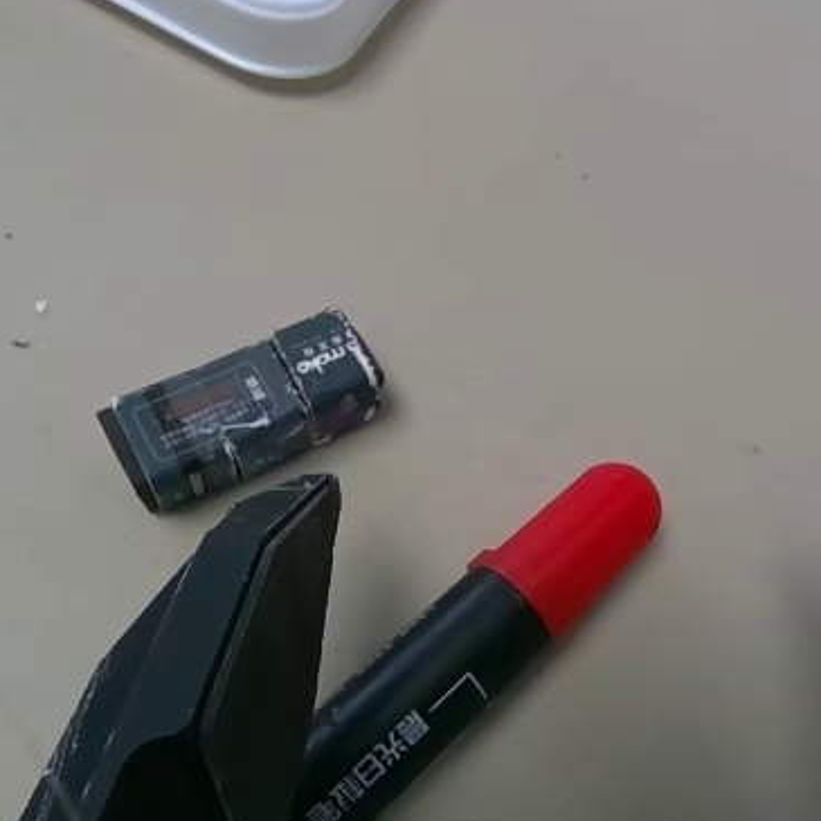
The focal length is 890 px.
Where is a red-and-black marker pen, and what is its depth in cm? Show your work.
Location: (435, 680)
Edge pixels: (362, 670), (443, 752)
Size in the image = sqrt((443 - 362)**2 + (752 - 670)**2) = 115 px
True size ~ 1.7 cm
Depth = focal length * true size / size in the image = 890 * 1.7 / 115 = 13.2 cm
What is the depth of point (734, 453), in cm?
17.3
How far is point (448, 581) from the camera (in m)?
0.15
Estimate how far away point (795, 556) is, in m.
0.17
